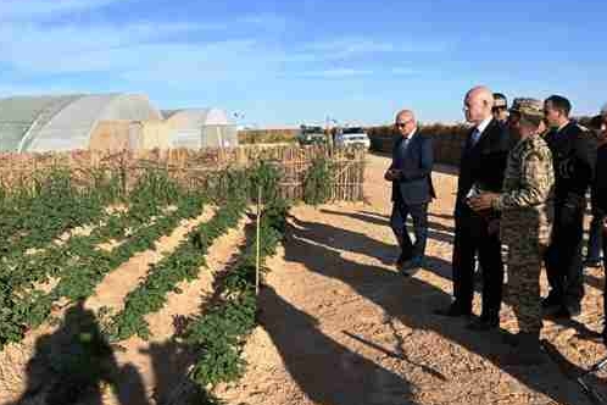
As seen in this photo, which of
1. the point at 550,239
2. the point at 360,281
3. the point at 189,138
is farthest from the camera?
the point at 189,138

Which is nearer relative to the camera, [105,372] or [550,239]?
[550,239]

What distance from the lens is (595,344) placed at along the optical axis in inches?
176

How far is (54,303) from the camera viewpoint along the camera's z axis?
6.25 m

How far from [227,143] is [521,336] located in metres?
24.3

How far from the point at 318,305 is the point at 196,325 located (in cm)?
131

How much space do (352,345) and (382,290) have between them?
140 centimetres

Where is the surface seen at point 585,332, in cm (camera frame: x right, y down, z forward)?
(220, 101, 470)

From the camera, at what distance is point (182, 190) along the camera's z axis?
1358cm

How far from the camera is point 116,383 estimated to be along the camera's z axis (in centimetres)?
484

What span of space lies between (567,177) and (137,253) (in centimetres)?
569

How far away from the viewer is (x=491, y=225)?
14.3ft

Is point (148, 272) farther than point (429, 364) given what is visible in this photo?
Yes

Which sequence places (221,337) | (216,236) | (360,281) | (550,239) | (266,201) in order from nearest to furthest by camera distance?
1. (550,239)
2. (221,337)
3. (360,281)
4. (216,236)
5. (266,201)

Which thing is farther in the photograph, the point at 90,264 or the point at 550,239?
the point at 90,264

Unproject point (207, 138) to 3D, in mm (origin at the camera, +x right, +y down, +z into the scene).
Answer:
(-4304, -2879, 26257)

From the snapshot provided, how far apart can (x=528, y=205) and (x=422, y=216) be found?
7.46ft

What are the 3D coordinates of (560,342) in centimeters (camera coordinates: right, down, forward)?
(193, 105, 453)

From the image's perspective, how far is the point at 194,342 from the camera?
5121 millimetres

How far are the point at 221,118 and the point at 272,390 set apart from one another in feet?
82.4

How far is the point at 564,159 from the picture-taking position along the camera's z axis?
5.00m

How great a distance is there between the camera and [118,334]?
214 inches

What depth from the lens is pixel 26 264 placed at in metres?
7.10
